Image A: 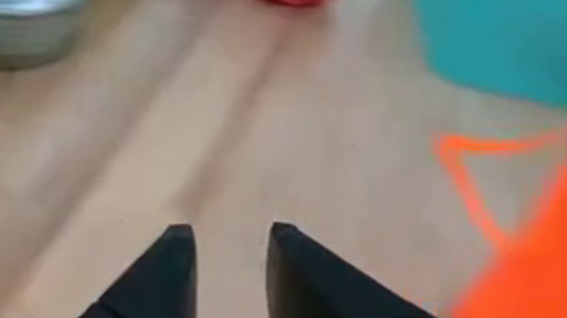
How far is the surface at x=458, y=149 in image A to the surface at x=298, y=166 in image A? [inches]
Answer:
4
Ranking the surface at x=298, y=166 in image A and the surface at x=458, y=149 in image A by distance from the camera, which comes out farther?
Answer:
surface at x=458, y=149 in image A
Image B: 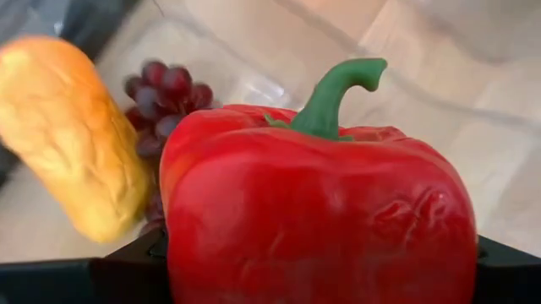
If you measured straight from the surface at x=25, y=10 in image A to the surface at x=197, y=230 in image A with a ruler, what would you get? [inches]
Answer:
5
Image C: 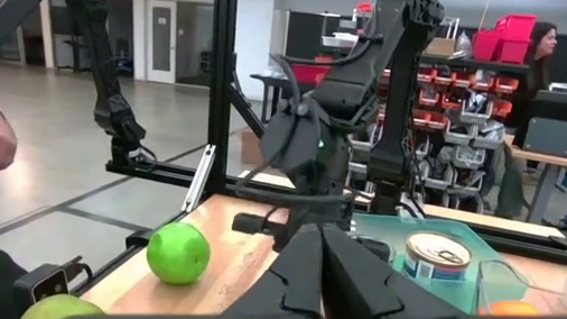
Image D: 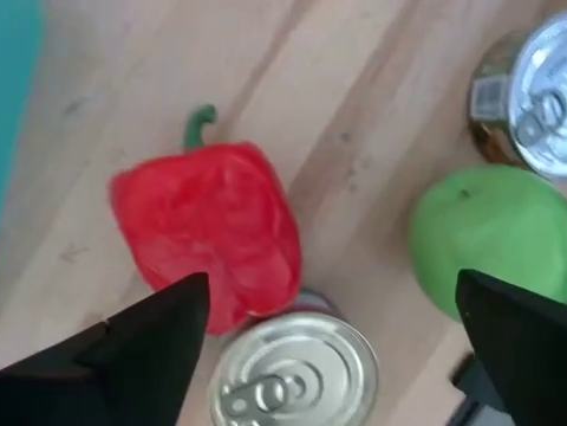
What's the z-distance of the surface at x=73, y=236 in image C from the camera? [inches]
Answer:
80
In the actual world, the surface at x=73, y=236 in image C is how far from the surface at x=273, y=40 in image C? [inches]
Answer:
138
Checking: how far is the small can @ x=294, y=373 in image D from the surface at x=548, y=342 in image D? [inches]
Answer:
5
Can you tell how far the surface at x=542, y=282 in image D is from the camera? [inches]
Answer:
6
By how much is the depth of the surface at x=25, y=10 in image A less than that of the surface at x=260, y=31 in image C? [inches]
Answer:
174
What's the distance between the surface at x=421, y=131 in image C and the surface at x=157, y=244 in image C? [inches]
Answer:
78
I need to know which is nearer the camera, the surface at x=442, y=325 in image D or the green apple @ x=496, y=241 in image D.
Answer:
green apple @ x=496, y=241 in image D
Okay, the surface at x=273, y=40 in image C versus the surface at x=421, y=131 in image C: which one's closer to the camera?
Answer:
surface at x=421, y=131 in image C
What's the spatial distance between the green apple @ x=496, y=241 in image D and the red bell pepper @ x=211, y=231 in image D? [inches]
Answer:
5
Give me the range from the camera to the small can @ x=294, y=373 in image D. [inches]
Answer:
7
